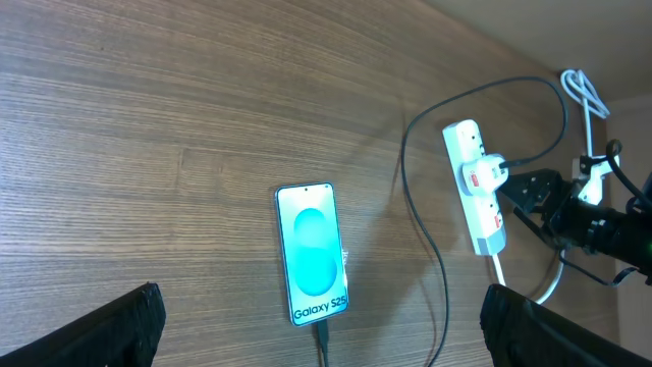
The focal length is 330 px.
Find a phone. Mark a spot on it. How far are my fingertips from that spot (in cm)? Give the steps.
Where the fingertips would meet: at (323, 301), depth ≈ 9.5 cm
Phone: at (309, 227), depth ≈ 36.1 cm
Ahead = object depth − fingertip depth = 36.1 − 9.5 = 26.6 cm
Right of the fingertips ≈ -1.8 cm
Down from the fingertips ≈ 1.3 cm
Total distance = √(ahead² + right² + down²) = √(26.6² + (-1.8)² + 1.3²) = 26.7 cm
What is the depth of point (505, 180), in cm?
46.9
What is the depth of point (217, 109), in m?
0.330
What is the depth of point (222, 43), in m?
0.339
